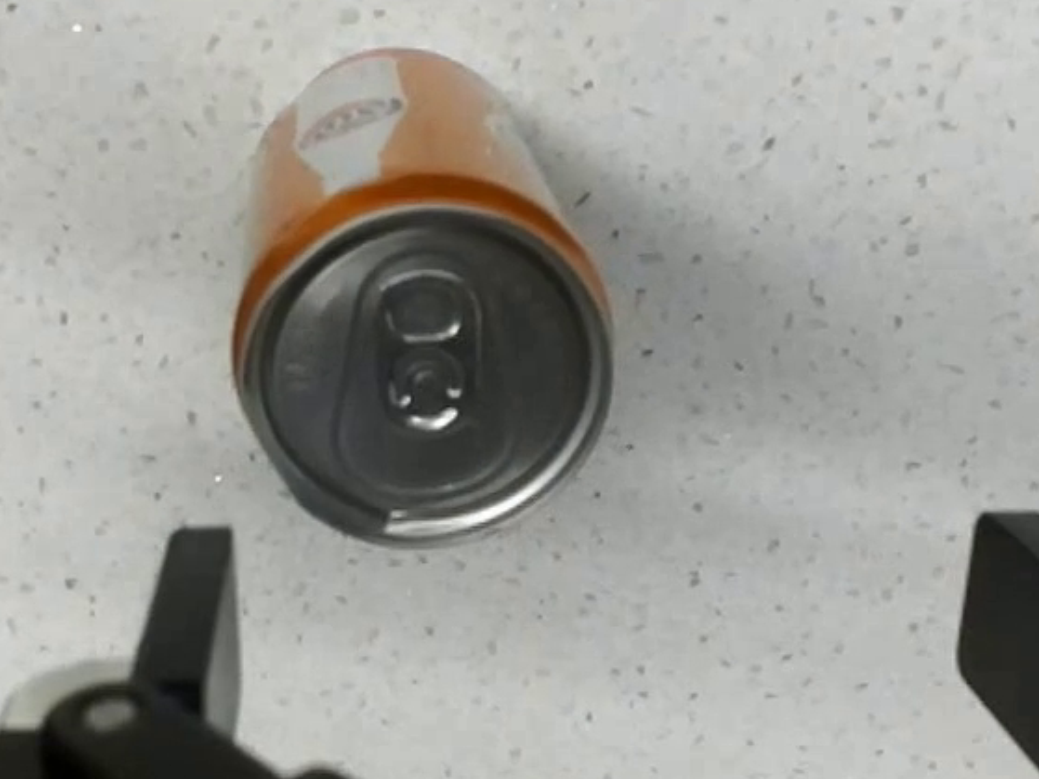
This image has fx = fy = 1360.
To fit around the silver metal lid located at column 428, row 374, the fingers should spread 5.0 cm.
The distance between the camera and the silver metal lid located at column 428, row 374 comes out to 19.5 cm.
